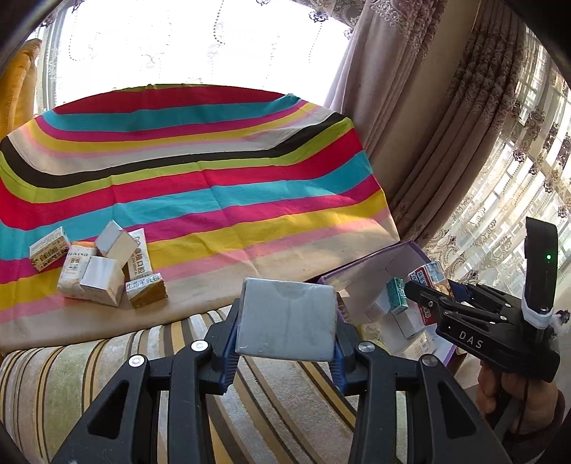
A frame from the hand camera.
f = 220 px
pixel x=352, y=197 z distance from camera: 19.3 in.
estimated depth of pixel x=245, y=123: 23.4 in.
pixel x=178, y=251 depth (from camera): 10.7 in.
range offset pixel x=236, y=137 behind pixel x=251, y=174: 4.7 in.
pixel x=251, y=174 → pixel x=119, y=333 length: 15.0 in.
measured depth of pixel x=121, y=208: 11.2 in.
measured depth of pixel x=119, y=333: 7.1 in.
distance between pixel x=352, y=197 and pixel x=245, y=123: 15.5 in.
